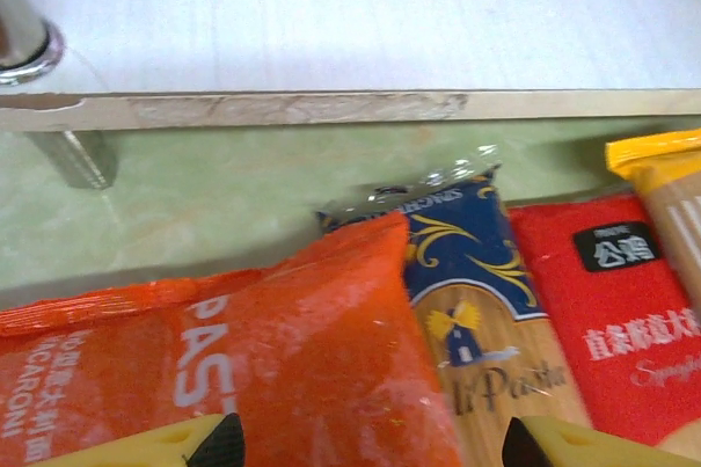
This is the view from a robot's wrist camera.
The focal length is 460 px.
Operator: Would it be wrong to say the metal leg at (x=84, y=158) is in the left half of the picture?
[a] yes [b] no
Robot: [b]
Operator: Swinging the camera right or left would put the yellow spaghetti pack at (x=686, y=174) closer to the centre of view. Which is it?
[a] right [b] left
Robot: [a]
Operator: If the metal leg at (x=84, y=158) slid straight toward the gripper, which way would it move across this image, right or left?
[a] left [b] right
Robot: [b]
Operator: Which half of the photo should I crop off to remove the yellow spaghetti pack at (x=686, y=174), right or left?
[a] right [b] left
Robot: [a]
